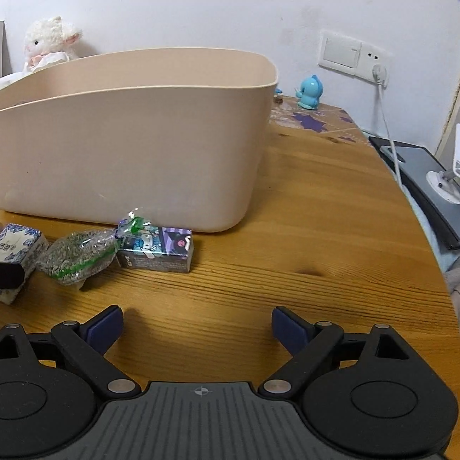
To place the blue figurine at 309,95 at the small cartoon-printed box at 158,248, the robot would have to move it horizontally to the left in the image.
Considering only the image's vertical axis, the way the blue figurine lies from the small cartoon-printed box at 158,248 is up.
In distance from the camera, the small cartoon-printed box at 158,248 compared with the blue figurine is closer.
